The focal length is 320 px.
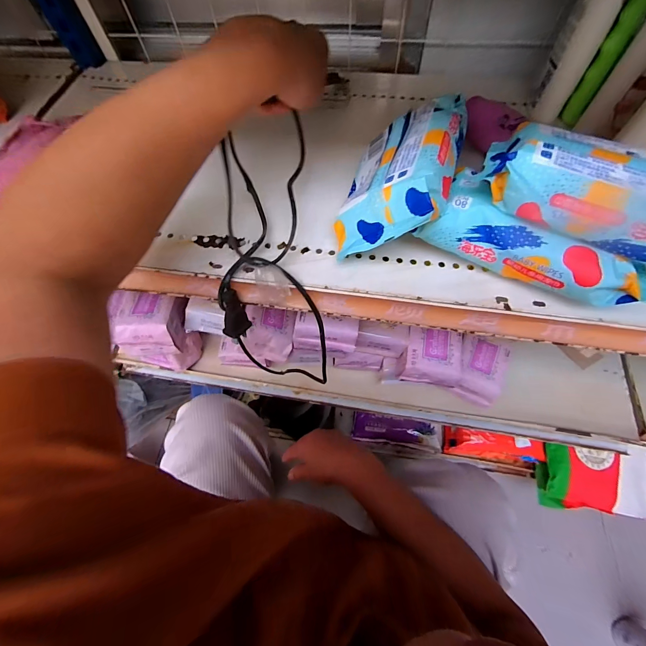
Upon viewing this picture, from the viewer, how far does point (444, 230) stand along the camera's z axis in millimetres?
255

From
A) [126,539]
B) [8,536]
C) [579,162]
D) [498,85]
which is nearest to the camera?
[8,536]

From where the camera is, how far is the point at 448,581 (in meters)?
0.295

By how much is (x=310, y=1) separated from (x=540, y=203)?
17.29 inches

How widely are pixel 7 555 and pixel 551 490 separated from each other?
0.890m

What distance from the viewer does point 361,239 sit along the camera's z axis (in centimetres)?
26.3

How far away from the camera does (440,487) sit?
40.3cm

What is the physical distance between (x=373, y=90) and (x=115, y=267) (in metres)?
0.506

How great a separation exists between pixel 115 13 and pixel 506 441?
106.4 centimetres

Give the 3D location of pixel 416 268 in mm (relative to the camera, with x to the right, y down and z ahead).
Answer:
(85, -49, 288)

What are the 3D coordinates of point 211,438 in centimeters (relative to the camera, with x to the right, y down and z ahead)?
(-16.9, 17.5, 47.9)

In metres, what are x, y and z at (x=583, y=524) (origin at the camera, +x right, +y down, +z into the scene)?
(0.640, 0.496, 0.781)

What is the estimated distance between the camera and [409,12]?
41.2 cm

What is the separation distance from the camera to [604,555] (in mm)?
757

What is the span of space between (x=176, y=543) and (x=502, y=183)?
0.994 ft

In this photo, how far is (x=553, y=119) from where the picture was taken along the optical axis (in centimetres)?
36.6

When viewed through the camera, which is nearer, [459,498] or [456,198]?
[456,198]

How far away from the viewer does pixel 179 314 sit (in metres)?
0.469

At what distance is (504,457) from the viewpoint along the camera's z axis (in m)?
0.759

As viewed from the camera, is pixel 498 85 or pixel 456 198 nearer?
pixel 456 198

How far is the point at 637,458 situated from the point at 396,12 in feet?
3.174

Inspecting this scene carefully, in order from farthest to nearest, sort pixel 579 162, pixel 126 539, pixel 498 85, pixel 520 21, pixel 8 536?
pixel 498 85 → pixel 520 21 → pixel 579 162 → pixel 126 539 → pixel 8 536

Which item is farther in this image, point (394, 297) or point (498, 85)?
point (498, 85)
